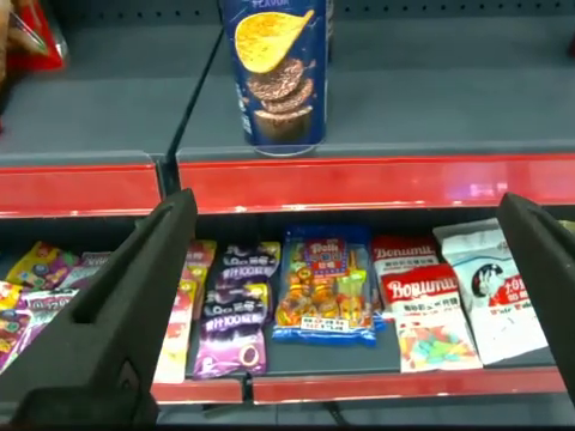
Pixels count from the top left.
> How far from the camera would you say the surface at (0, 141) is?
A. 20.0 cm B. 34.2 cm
B. 34.2 cm
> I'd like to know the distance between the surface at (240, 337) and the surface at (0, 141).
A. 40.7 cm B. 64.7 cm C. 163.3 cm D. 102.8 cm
A. 40.7 cm
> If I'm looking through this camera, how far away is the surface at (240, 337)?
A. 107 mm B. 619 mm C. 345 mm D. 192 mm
B. 619 mm
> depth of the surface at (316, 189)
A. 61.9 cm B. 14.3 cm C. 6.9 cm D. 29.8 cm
D. 29.8 cm
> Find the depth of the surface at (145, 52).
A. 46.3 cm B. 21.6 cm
A. 46.3 cm
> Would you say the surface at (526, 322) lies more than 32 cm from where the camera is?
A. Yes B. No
A. Yes
